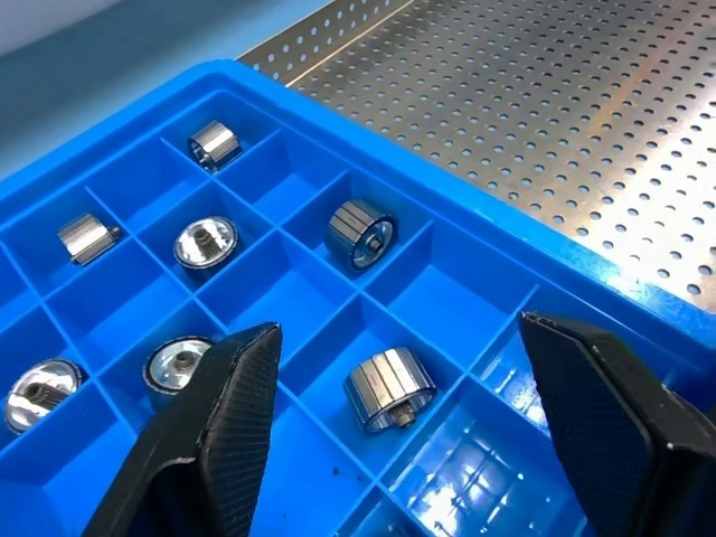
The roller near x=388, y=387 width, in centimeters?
3.2cm
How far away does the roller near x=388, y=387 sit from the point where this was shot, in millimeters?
172mm
